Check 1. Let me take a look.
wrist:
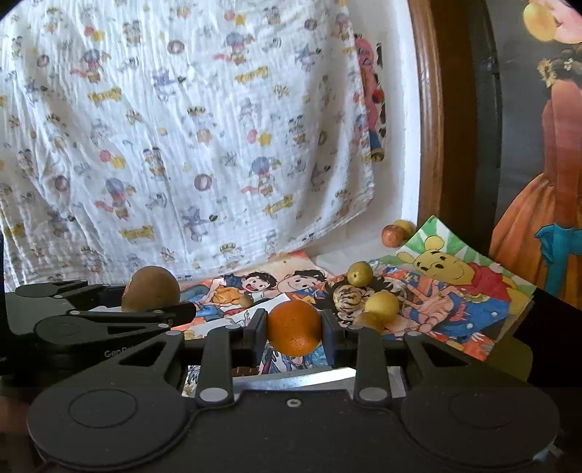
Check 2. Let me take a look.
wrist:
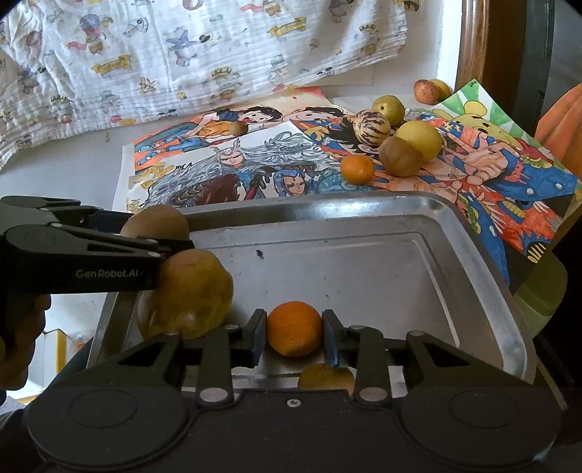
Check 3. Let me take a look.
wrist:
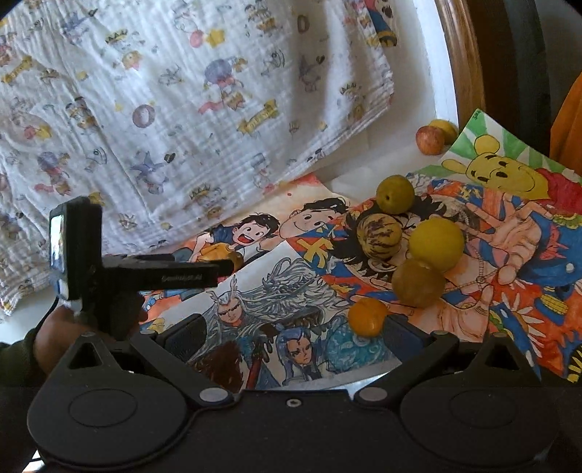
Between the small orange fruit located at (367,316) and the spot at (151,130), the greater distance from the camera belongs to the spot at (151,130).
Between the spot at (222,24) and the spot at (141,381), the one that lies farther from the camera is the spot at (222,24).
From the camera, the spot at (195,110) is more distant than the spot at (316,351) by 94 mm.
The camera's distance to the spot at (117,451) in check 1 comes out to 32 mm.
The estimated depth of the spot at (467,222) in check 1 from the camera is 796 mm.
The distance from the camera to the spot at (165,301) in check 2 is 137 mm.
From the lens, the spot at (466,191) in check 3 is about 331 mm away.
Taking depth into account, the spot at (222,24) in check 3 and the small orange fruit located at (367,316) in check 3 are 420 mm apart.
